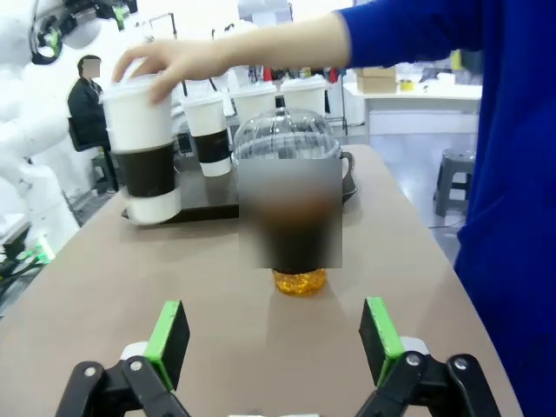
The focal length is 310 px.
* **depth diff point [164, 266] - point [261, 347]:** 129 mm
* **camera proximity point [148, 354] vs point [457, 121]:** point [148, 354]
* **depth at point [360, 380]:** 218 mm
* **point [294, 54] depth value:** 324 mm
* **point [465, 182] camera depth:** 2069 mm
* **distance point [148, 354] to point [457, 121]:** 4914 mm
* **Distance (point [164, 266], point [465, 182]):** 2303 mm
